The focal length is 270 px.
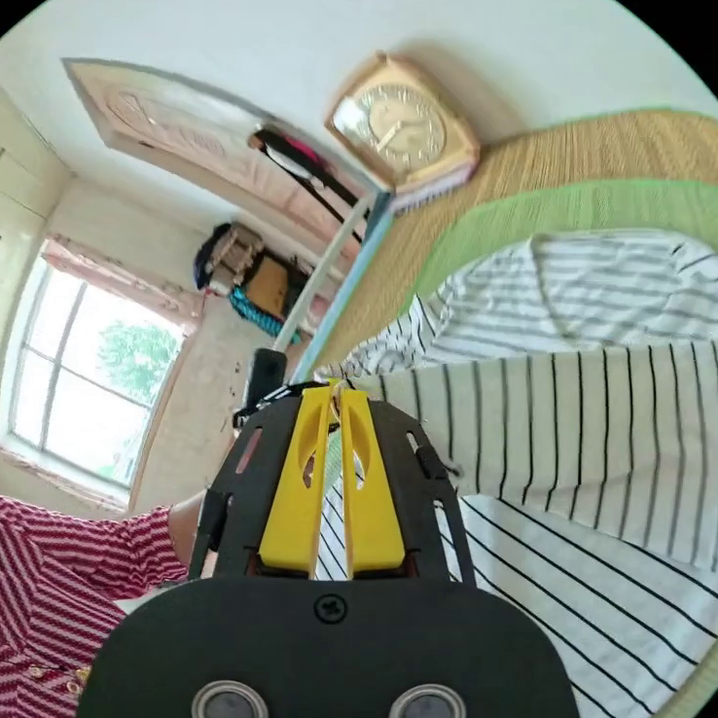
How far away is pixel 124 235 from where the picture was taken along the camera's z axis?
1.714m

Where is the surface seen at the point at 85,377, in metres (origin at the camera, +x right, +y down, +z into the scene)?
(-2.740, 0.076, 1.855)

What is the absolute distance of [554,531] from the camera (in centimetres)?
16.1

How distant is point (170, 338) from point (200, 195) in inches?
57.51

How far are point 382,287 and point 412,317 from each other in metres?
0.176

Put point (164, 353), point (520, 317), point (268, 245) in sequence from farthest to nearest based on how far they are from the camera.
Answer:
point (164, 353), point (268, 245), point (520, 317)

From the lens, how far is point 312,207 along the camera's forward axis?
129.0 cm

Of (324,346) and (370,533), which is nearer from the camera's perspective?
(370,533)

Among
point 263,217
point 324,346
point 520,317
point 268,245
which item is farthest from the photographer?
point 268,245

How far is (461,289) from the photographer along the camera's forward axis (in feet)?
1.288

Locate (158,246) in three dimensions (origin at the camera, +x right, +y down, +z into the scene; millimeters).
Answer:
(-1706, -1060, 1890)

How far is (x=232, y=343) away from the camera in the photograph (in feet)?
7.704

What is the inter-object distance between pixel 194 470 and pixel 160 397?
84.0 cm

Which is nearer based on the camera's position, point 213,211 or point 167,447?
point 213,211

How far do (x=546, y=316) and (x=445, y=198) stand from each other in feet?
1.457

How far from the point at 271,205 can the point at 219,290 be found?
0.715 m

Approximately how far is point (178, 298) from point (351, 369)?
2209 mm

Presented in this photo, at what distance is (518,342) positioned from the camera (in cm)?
28.4

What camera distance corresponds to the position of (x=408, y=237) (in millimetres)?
632

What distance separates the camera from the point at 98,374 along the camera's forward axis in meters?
1.928

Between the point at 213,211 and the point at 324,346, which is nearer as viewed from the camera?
the point at 324,346

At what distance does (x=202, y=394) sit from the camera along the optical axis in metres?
2.272

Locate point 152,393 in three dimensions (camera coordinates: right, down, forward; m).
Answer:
(-2.087, 0.289, 2.239)
